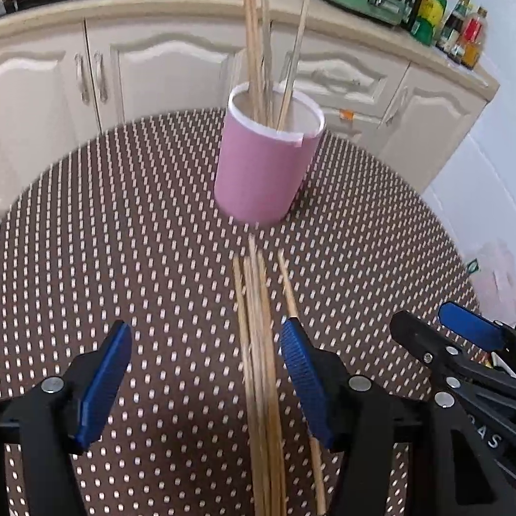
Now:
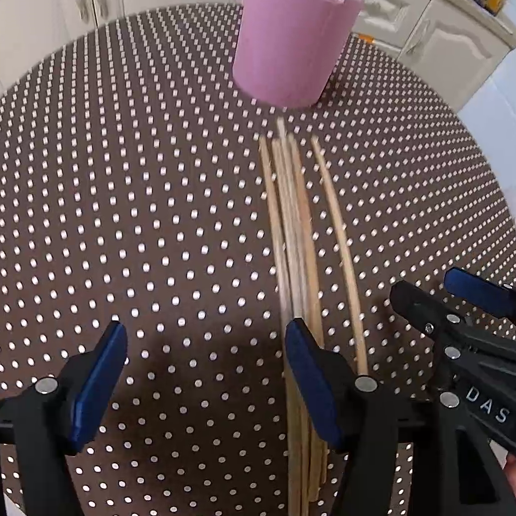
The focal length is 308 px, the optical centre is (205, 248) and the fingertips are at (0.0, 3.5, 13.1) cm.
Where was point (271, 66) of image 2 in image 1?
[244, 194]
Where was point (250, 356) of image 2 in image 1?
[223, 428]
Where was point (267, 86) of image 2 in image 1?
[241, 208]
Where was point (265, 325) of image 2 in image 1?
[234, 407]
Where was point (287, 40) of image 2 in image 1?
[255, 175]
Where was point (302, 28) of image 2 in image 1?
[268, 166]
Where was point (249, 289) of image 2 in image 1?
[221, 381]
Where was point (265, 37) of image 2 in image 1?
[238, 171]
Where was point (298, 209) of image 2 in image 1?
[261, 317]
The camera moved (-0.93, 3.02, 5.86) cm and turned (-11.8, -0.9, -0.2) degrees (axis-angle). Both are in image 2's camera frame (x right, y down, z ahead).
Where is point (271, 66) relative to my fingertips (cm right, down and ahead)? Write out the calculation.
Match in image 1: (244, 194)
Lens distortion: too large to triangulate
Depth by eye: about 19.1 cm
Right of the camera: about 4.8 cm
Down from the camera: about -13.1 cm
From the fingertips = (right, down, depth) - fingertips = (4.8, -13.1, 19.1) - (0.0, 3.5, 13.1) = (4.8, -16.6, 6.0) cm
Between the fingers? no
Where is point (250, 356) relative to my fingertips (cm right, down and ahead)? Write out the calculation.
Match in image 1: (223, 428)
Lens distortion: significant, but it mostly cancels in the depth
Corrected for the turn = (223, 428) rotated by (11.8, 0.9, 0.2) degrees = (226, 351)
Parallax in x = 226 - 250 = -24 px
Pixels from centre = 226 - 205 = 21 px
Depth = (focal length * move right - pixels from centre * move ahead) / parallax = (308 * (-0.93) - 21 * 5.86) / (-24) = (-286.44 - 123.06) / (-24) = -409.5 / (-24) = 17.1 cm
Right of the camera: about 2.6 cm
Down from the camera: about 6.3 cm
From the fingertips = (right, down, depth) - fingertips = (2.6, 6.3, 17.1) - (0.0, 3.5, 13.1) = (2.6, 2.8, 4.0) cm
Between the fingers? no
